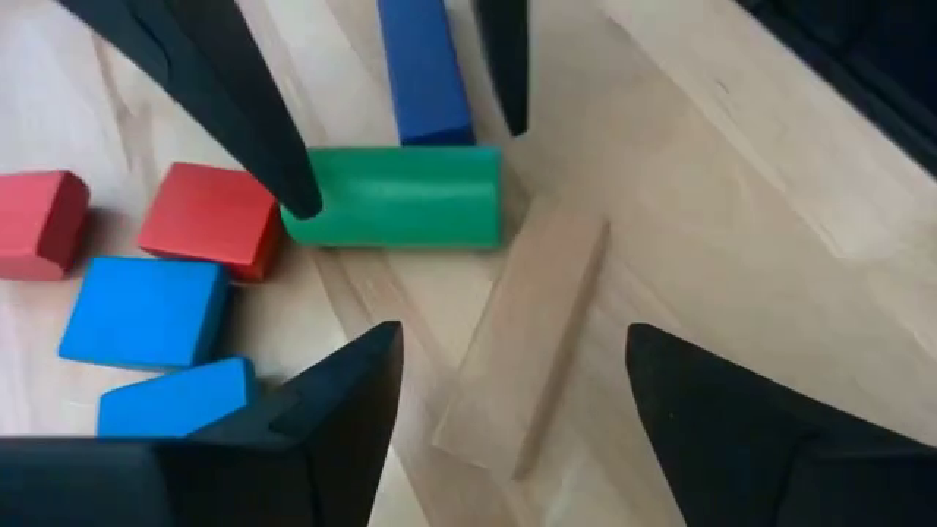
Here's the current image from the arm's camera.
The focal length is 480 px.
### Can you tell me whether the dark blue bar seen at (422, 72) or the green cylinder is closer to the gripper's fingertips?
the green cylinder

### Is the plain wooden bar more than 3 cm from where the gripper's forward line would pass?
no

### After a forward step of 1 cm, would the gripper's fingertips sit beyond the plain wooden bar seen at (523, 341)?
no

